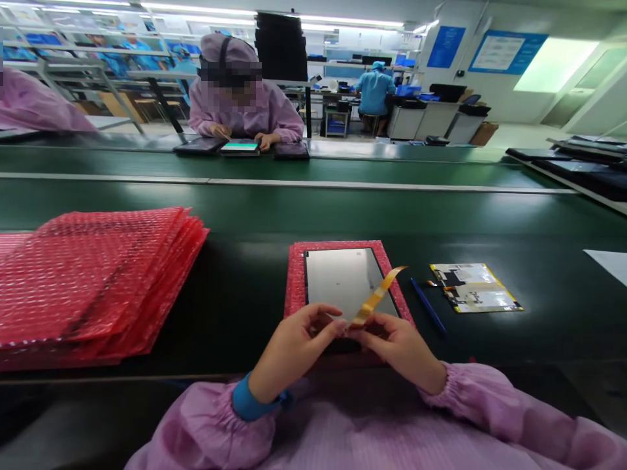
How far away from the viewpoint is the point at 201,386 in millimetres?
261

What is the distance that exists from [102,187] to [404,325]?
5.071 feet

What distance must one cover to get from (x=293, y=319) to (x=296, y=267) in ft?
0.552

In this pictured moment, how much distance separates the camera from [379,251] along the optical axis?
0.443 metres

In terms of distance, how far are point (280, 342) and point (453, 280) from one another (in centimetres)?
35.2

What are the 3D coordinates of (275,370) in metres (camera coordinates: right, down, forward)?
(-0.038, 0.185, 0.218)

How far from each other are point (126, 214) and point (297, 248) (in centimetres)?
31.2

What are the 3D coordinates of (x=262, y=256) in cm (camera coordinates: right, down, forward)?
(-30.3, 17.1, 129.7)

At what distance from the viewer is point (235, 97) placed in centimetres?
94.7

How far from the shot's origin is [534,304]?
95.5 centimetres

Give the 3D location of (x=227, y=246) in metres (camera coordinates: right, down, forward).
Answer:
(-0.492, 0.089, 1.262)

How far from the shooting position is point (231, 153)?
91.1cm

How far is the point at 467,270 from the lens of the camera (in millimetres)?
408

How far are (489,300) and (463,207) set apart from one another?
0.793m

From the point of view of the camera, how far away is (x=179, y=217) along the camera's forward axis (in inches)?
16.04

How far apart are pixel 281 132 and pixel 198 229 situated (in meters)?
0.931

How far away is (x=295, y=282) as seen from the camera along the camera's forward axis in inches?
15.27

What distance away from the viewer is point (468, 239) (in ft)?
3.441
